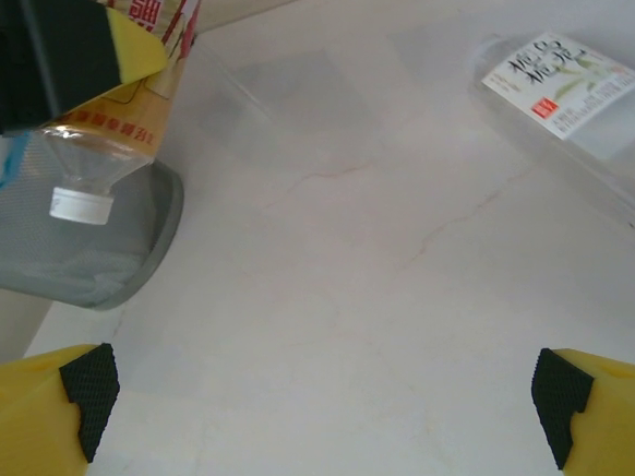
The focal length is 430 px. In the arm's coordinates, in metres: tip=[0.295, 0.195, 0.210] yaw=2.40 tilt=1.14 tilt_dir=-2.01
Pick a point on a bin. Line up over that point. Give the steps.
Bin: at (92, 263)
Where the gripper would land: (521, 443)
Error right in the picture ~ -0.385 m
Error up in the picture ~ 0.184 m
Picture right, in the arm's axes = (cos(yaw), sin(yaw)) = (cos(2.40), sin(2.40)) = (-0.737, 0.675)
Picture up, in the arm's axes = (-sin(yaw), cos(yaw)) = (-0.675, -0.737)
Move = error right * picture right + error up * picture up = -0.385 * (-0.737, 0.675) + 0.184 * (-0.675, -0.737) = (0.160, -0.395) m
Target = tip + move = (0.295, 0.195) + (0.160, -0.395) = (0.455, -0.200) m
Distance to move = sqrt(0.160**2 + (-0.395)**2) = 0.426 m
Already lined up (within 0.02 m)? 0.426 >= 0.02, so no
